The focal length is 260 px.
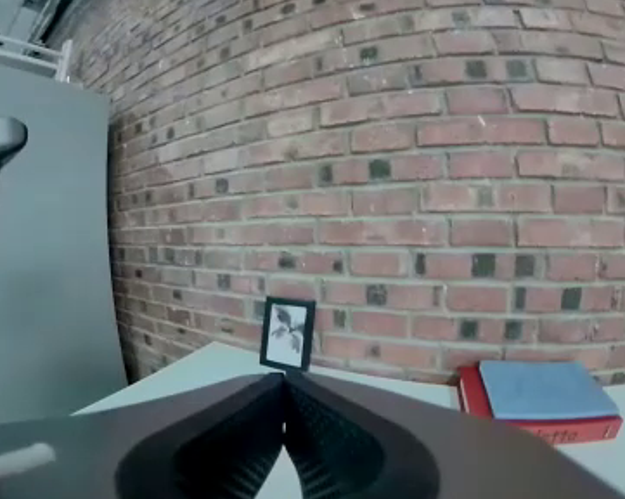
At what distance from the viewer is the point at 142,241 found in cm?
72.0

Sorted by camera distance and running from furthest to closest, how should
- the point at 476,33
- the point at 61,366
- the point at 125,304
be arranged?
the point at 125,304
the point at 61,366
the point at 476,33

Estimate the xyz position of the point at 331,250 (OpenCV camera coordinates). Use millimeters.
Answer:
(38, 2, 523)

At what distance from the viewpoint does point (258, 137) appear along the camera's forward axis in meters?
0.55

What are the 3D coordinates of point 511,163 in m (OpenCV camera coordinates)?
(0.353, -0.146, 0.393)

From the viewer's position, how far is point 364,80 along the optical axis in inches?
17.99

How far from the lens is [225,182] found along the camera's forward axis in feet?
1.93

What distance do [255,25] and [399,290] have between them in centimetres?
70.0

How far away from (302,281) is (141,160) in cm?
63.7

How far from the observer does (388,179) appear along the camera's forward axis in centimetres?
47.0

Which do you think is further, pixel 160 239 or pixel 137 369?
pixel 137 369

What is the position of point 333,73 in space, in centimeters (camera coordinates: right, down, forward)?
(4.9, -35.9, 47.4)

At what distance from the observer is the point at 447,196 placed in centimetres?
43.9

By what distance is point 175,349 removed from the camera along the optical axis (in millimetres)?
719

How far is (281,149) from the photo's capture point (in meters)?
0.53

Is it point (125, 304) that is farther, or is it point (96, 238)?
point (125, 304)

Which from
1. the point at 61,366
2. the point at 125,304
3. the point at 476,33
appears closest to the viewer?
the point at 476,33

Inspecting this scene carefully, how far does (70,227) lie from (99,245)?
11.1 cm

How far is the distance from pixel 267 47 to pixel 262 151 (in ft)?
0.85

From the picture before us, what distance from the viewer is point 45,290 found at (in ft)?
1.63

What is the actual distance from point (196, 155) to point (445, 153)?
57.5 centimetres

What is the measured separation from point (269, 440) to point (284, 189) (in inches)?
19.45

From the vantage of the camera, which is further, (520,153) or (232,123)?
(232,123)
